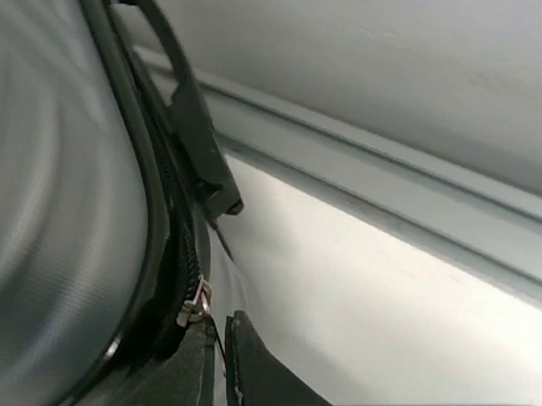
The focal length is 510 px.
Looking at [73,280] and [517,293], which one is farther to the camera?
[517,293]

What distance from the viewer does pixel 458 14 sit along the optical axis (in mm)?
221

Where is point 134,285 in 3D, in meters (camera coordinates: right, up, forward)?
(-0.038, -0.023, 0.135)

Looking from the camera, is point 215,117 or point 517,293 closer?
point 517,293

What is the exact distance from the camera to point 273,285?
0.862 feet

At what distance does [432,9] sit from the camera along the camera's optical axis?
8.95 inches

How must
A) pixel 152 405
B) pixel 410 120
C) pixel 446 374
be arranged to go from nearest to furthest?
pixel 152 405 < pixel 446 374 < pixel 410 120

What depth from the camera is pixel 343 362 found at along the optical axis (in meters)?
0.234

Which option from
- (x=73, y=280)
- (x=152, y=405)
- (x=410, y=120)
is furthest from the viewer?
(x=410, y=120)

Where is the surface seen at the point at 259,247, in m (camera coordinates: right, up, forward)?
(-0.008, -0.025, 0.277)

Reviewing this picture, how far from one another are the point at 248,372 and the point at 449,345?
6.33 inches

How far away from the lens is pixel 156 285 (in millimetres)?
138

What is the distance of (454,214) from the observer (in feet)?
0.885

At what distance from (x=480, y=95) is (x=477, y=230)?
65 millimetres

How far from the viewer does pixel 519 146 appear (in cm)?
26.0

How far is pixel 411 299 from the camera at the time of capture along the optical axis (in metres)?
0.242

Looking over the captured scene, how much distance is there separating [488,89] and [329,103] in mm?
109

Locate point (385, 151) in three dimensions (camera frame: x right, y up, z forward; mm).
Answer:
(64, 29, 303)

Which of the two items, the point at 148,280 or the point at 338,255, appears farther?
the point at 338,255

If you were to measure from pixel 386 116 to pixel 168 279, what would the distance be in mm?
204

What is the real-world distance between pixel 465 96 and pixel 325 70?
8.5 centimetres

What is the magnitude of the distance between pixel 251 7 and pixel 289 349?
195 millimetres

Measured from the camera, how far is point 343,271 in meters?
0.258
